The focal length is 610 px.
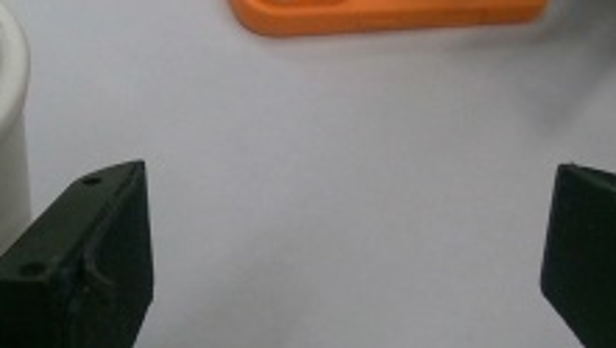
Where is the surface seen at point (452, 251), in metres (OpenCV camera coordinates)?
(0.046, 0.025, 0.195)

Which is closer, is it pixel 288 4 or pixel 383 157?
pixel 383 157

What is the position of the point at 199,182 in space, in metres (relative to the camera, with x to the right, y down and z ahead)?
(-0.034, 0.003, 0.187)

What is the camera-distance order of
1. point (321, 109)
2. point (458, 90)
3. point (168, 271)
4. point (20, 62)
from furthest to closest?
point (458, 90), point (321, 109), point (168, 271), point (20, 62)

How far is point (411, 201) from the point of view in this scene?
204mm

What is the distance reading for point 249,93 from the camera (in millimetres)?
217

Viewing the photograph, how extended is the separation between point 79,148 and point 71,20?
0.202 ft

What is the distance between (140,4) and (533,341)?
0.602 ft

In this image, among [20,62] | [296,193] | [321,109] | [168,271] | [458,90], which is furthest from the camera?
[458,90]

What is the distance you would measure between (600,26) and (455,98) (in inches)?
4.44

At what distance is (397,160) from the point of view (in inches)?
8.43

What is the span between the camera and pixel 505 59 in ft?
0.878

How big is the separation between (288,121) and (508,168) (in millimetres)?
83

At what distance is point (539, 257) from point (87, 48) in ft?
0.560

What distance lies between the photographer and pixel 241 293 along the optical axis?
0.166 metres

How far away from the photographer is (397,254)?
189 millimetres

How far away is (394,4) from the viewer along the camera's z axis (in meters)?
0.253

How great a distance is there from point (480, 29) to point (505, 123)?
5.8cm

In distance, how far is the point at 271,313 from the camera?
0.165m

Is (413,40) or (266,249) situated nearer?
(266,249)

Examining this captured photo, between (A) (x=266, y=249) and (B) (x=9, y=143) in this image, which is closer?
(B) (x=9, y=143)

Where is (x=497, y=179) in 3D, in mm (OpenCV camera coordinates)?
(68, 2, 221)

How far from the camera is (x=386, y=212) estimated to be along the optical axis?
0.649 ft
